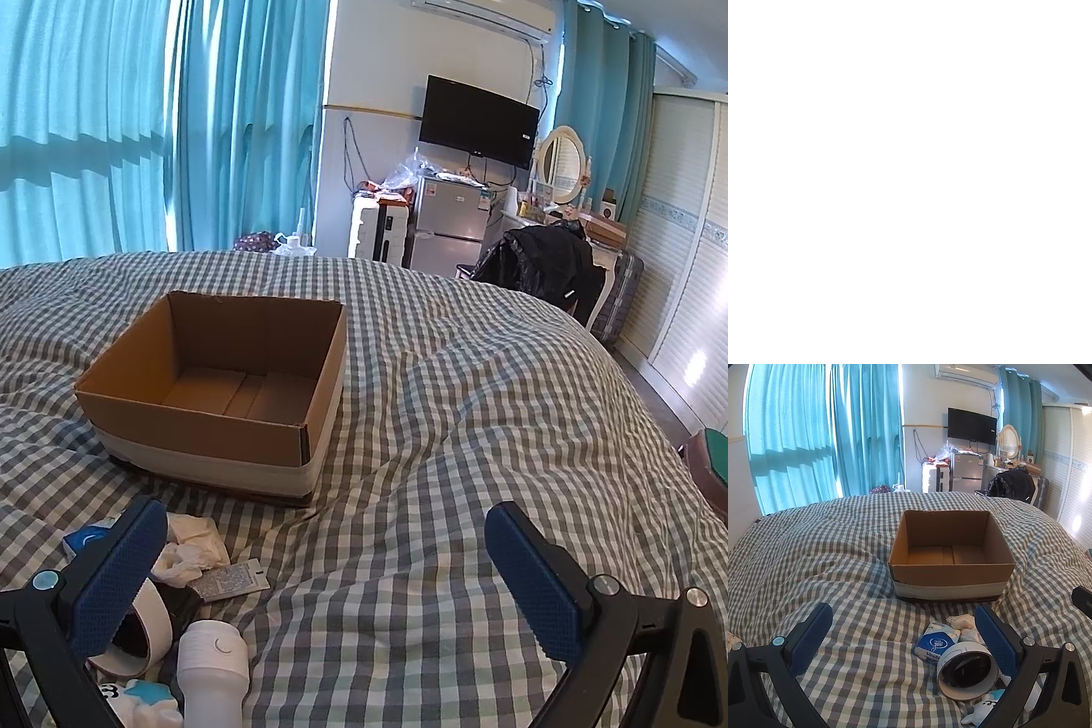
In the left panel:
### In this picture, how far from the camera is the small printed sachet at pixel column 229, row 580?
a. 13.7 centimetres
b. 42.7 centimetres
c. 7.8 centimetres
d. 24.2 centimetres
d. 24.2 centimetres

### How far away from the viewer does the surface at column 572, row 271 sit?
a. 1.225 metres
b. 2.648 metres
a. 1.225 metres

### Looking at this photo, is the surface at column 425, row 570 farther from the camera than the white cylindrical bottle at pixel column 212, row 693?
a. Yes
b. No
a. Yes

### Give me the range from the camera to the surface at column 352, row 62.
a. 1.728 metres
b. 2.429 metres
a. 1.728 metres

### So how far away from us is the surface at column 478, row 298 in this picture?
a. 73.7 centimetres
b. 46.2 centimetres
a. 73.7 centimetres

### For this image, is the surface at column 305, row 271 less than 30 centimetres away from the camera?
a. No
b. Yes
a. No

